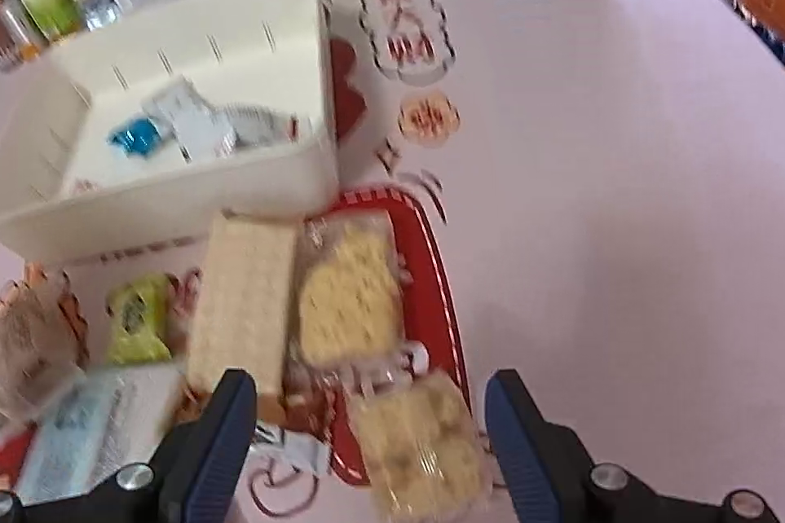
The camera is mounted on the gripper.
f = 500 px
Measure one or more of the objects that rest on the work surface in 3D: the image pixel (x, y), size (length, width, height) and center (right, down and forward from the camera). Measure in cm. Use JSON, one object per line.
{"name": "green snack packet", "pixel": [138, 309], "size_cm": [7.2, 4.6, 2.8], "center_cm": [-17.9, 4.4, 32.2]}

